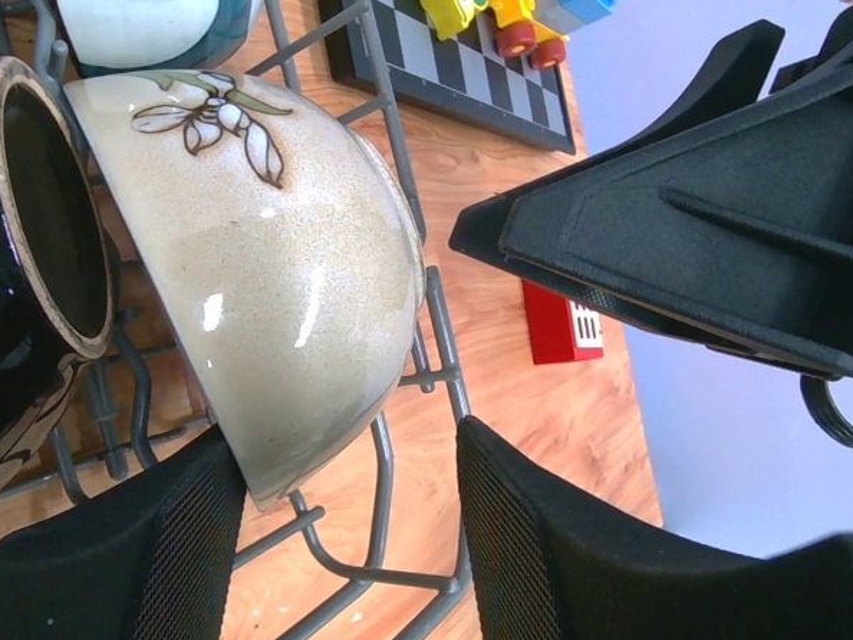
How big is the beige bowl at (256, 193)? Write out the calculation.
Physical size: about 8.1 cm
Edge pixels: (201, 72), (364, 428)
Size in the image = sqrt((364 - 201)^2 + (428 - 72)^2) = 392 px
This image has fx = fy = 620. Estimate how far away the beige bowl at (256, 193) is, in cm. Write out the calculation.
Distance = focal length * physical size / size in the image = 620 * 8.1 / 392 = 12.8 cm
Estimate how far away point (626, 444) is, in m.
0.603
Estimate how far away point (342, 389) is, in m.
0.124
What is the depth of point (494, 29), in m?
0.445
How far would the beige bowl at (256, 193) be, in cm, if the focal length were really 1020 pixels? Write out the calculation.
Distance = focal length * physical size / size in the image = 1020 * 8.1 / 392 = 21.1 cm
